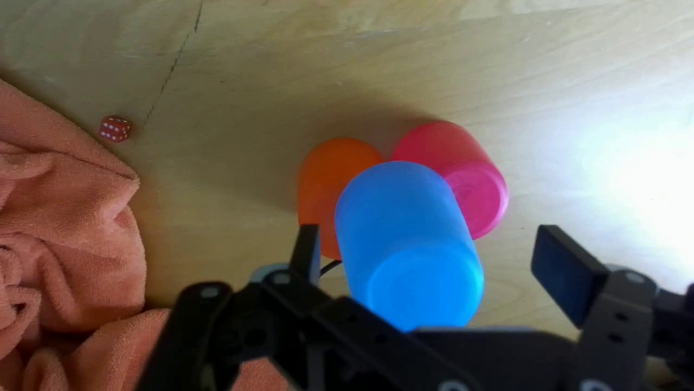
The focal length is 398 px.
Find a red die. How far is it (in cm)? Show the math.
Location: (115, 128)
Edge pixels: (111, 142), (119, 117)
Size in pixels = sqrt((119 - 111)^2 + (142 - 117)^2) = 26 px
True size: about 2.0 cm
Depth = focal length * true size / size in pixels = 398 * 2.0 / 26 = 30.6 cm
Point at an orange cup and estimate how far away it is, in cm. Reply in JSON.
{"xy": [325, 179], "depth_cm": 25.2}
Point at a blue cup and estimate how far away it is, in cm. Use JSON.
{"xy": [412, 239], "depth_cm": 16.4}
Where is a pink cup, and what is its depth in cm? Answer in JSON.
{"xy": [479, 187], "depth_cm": 24.0}
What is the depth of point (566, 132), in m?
0.32
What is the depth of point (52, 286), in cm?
32.1
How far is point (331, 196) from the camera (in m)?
0.24
